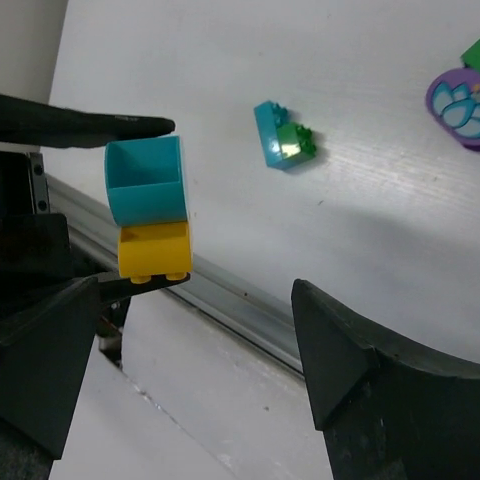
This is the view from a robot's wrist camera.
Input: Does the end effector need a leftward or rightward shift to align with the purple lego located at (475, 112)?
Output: From what I can see, right.
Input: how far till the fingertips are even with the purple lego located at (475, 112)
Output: Approximately 16.4 centimetres.
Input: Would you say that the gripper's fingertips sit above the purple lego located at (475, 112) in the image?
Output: No.
